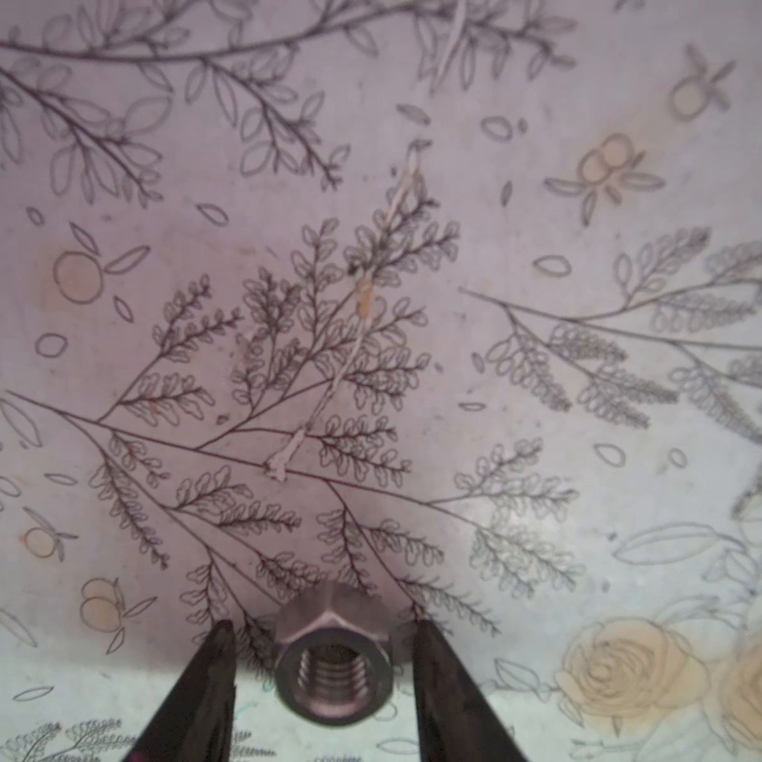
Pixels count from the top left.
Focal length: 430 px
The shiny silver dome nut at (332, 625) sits 84 mm from the camera.
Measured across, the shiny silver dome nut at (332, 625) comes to 23 mm.
